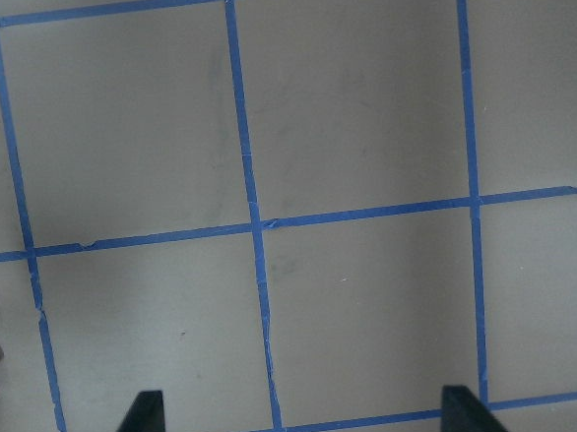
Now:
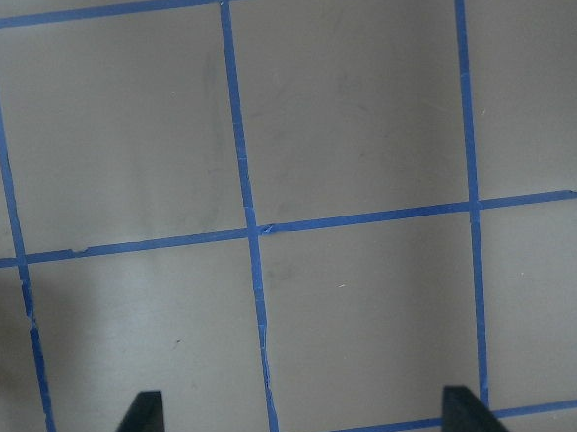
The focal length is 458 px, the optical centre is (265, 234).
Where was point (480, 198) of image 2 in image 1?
[480, 193]
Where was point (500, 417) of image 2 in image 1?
[500, 410]
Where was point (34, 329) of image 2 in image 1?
[43, 320]
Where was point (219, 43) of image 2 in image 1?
[224, 41]
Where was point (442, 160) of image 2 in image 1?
[443, 156]
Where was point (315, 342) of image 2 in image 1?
[317, 335]
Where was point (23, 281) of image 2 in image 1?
[32, 274]
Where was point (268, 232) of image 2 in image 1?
[271, 227]
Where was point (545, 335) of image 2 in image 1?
[544, 328]
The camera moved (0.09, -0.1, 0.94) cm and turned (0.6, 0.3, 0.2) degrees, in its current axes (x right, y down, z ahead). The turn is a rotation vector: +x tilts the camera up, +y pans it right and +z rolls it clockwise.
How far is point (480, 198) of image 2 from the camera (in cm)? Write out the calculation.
In image 1: (480, 193)
Lens distortion: small
With the camera's turn undone = (480, 193) rotated by (-0.6, -0.3, -0.2) degrees = (477, 197)
Parallax in x = 477 - 480 = -3 px, too small to triangulate
Depth by eye ≈ 48.0 cm
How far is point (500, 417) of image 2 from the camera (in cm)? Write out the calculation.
In image 1: (500, 410)
Lens distortion: small
With the camera's turn undone = (500, 410) rotated by (-0.6, -0.3, -0.2) degrees = (499, 414)
Parallax in y = 414 - 417 = -3 px, too small to triangulate
Depth by eye ≈ 50.7 cm
